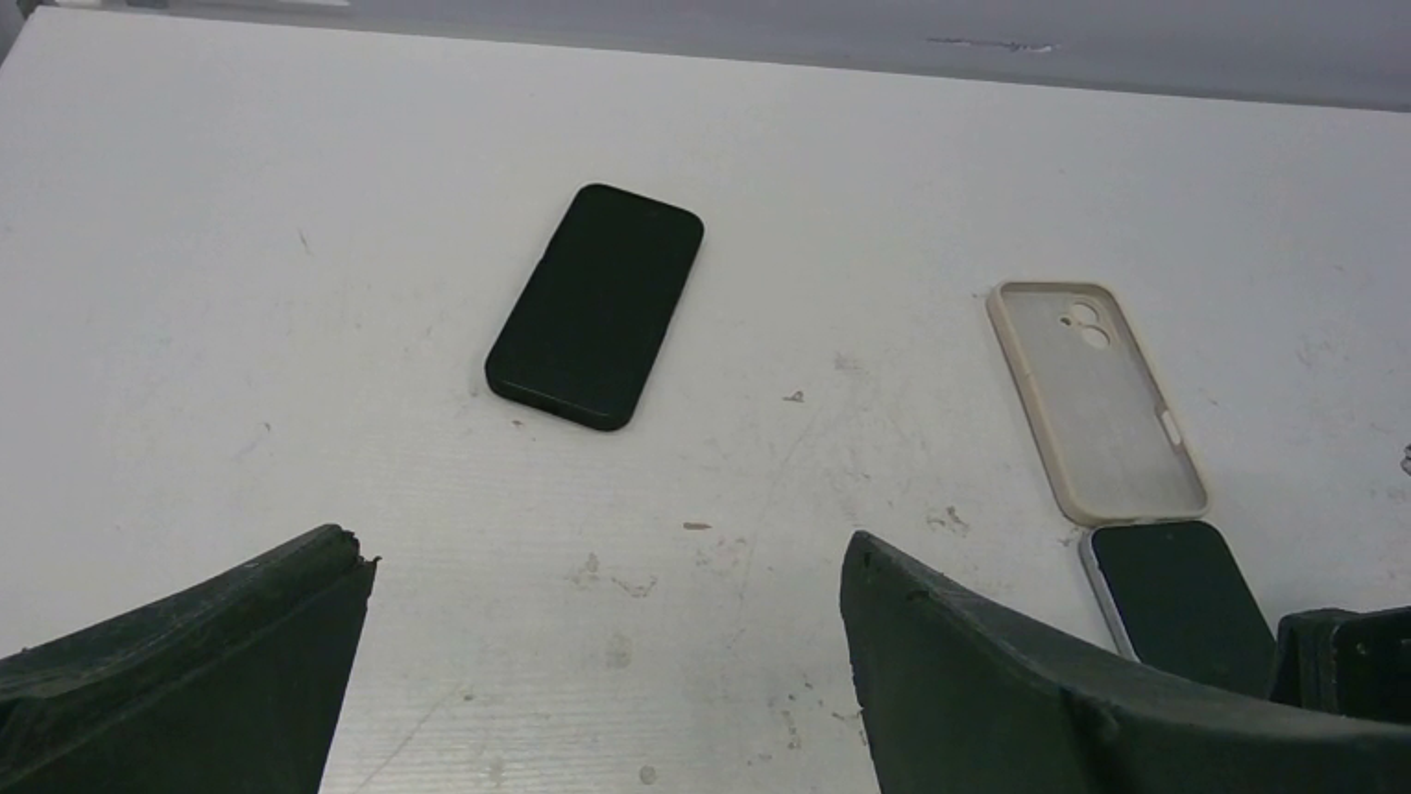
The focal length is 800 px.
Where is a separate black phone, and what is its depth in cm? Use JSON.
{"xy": [577, 349], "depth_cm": 39.6}
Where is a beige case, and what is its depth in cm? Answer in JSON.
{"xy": [1103, 423], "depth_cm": 41.6}
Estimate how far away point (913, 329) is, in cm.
43.9
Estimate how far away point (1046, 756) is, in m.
0.074
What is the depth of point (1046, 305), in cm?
45.7
